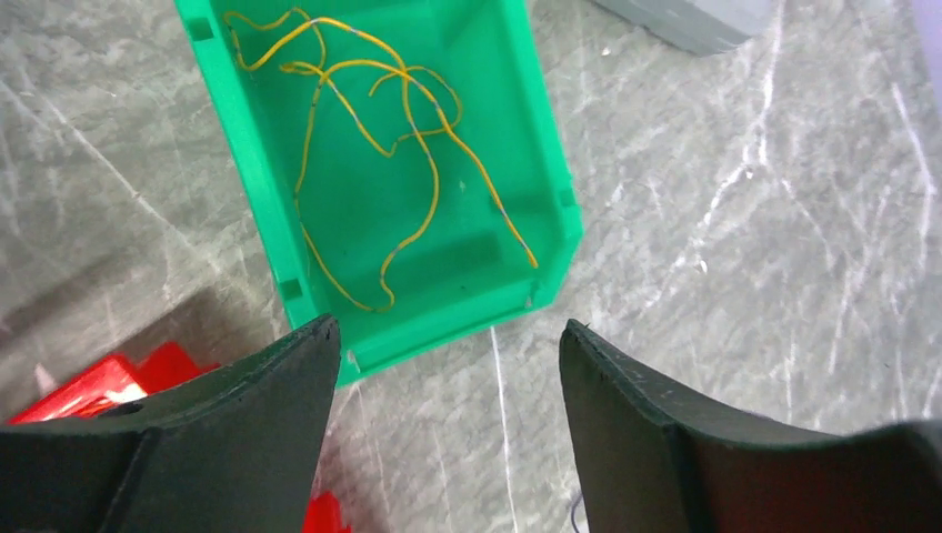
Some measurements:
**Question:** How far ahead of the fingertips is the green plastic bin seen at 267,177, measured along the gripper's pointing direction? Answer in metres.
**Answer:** That'd be 0.048 meters.

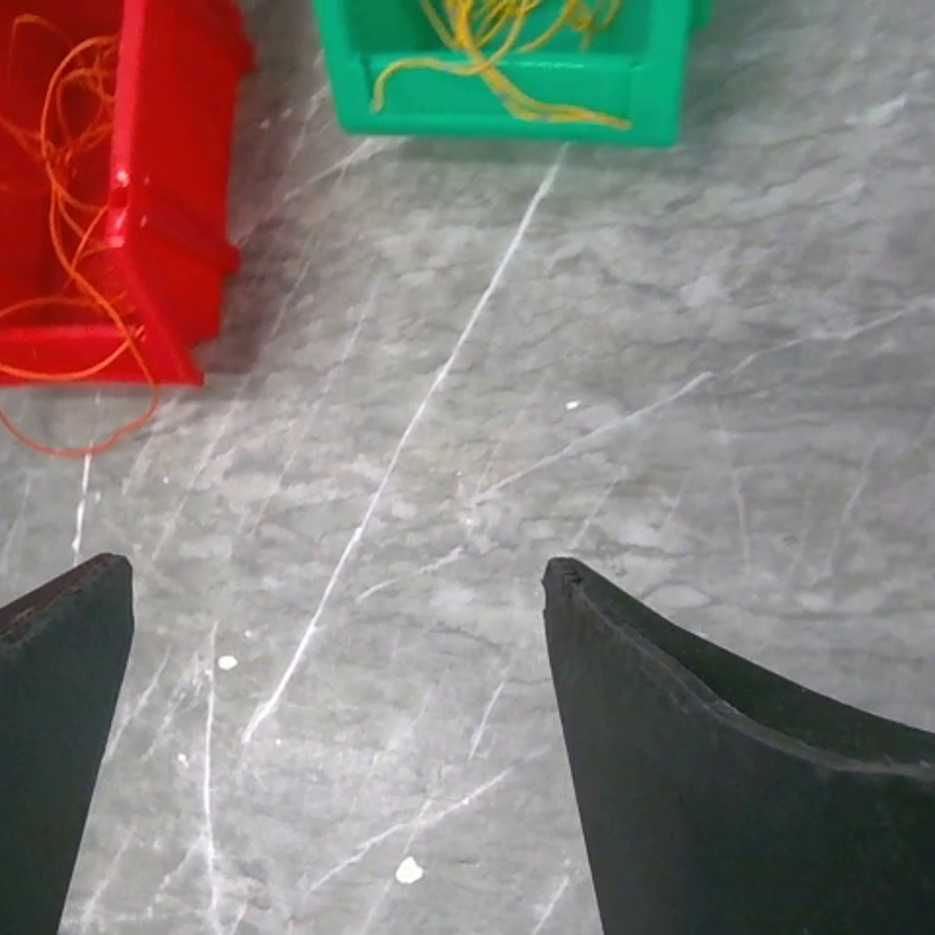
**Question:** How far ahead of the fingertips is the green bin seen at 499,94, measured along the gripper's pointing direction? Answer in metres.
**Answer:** That'd be 0.188 meters.

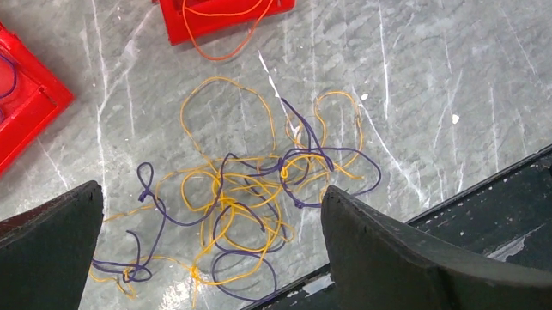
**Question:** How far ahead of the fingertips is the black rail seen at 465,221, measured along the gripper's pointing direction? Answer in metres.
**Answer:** That'd be 0.104 meters.

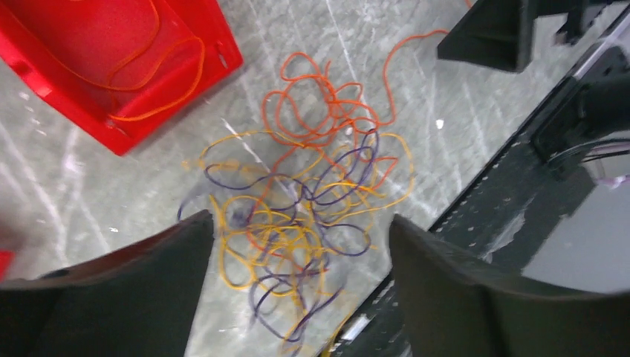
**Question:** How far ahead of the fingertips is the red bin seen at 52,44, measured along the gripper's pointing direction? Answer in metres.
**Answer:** That'd be 0.151 meters.

